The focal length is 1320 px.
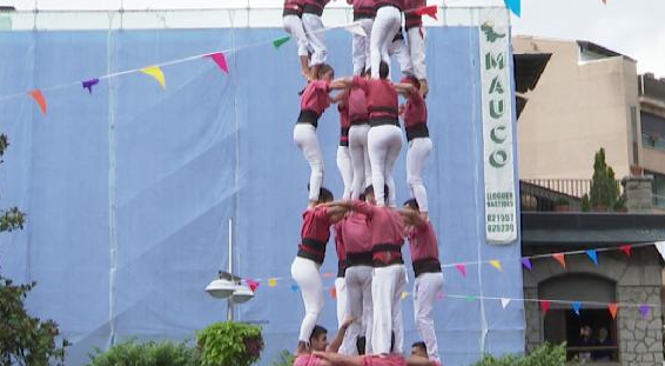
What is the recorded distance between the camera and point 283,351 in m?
28.4

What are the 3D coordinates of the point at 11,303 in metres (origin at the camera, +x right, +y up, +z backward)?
(-5.62, -2.10, -23.19)

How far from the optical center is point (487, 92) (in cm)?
3079

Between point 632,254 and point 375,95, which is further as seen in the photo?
point 632,254

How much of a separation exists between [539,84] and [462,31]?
1421cm

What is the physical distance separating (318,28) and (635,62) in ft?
97.6

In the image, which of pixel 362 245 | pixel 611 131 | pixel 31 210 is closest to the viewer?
pixel 362 245

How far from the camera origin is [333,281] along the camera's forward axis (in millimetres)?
28434

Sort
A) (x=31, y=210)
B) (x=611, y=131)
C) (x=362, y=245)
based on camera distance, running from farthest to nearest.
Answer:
(x=611, y=131)
(x=31, y=210)
(x=362, y=245)

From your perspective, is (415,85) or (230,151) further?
(230,151)

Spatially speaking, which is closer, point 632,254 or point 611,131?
point 632,254

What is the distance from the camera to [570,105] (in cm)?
4453

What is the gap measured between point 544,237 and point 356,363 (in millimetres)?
17435

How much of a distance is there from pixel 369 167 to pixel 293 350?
1403 cm

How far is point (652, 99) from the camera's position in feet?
150

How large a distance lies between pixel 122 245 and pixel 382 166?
15.1 meters

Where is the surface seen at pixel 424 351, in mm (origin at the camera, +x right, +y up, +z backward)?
(1073, -1954, -15268)

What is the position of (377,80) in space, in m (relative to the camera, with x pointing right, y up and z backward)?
(0.56, 1.26, -16.29)

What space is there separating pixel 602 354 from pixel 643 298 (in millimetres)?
1957

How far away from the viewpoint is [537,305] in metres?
30.7

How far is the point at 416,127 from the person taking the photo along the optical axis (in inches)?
666

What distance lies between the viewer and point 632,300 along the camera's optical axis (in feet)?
99.3

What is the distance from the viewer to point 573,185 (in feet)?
141
